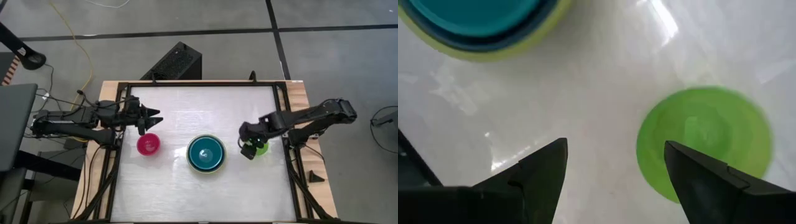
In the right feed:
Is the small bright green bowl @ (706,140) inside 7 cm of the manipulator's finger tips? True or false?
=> false
